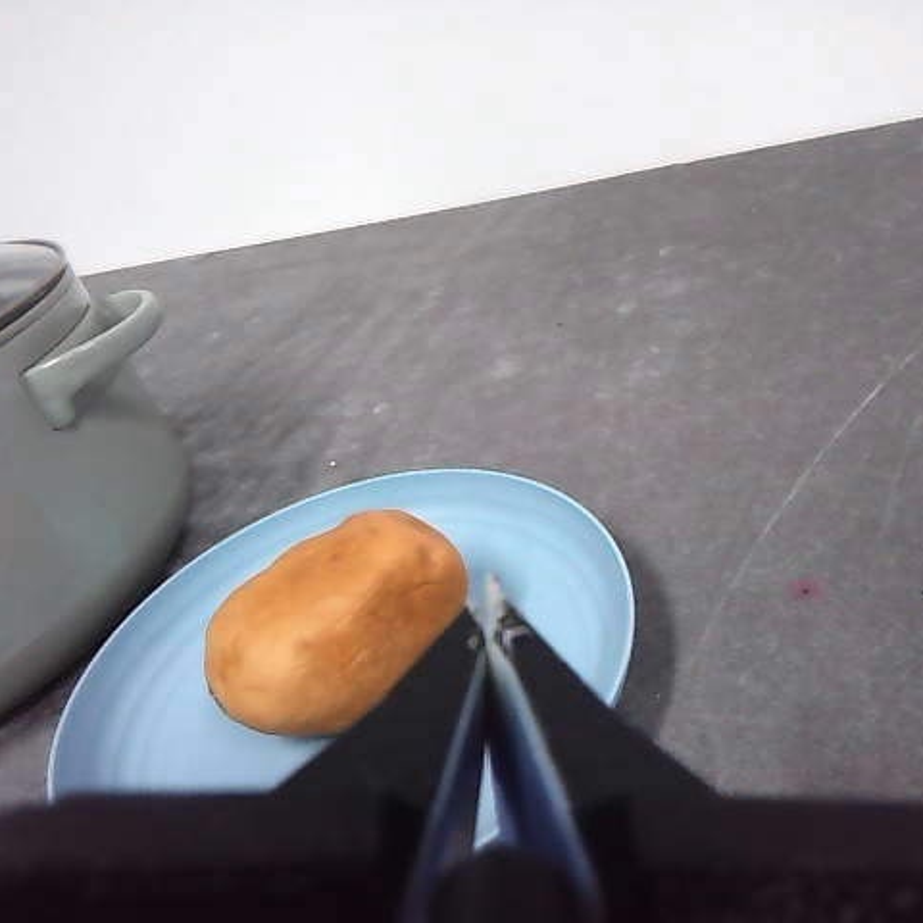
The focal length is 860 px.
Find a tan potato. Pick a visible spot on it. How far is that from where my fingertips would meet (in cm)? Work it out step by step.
Where the fingertips would meet: at (489, 626), depth ≈ 13.4 cm
Tan potato: at (318, 635), depth ≈ 26.5 cm
Forward = object depth − fingertip depth = 26.5 − 13.4 = 13.1 cm
Right of the fingertips ≈ -5.2 cm
Down from the fingertips ≈ 2.8 cm
Total distance = √(forward² + right² + down²) = √(13.1² + (-5.2)² + 2.8²) = 14.4 cm
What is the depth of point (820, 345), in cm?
42.7
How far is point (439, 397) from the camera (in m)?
0.490
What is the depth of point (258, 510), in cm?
43.7
